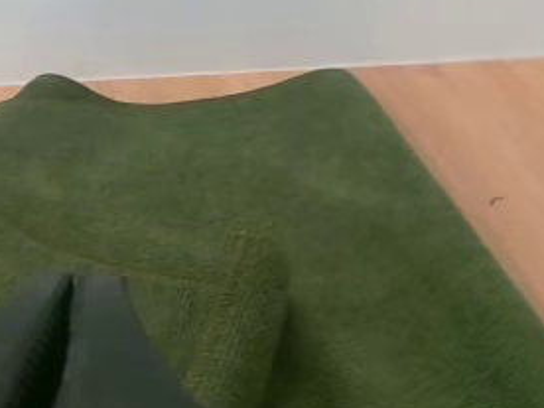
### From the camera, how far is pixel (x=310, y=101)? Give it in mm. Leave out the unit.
440

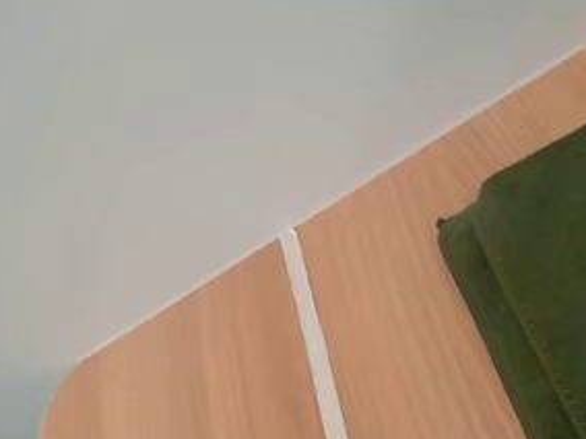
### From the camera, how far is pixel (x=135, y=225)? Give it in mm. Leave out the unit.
479

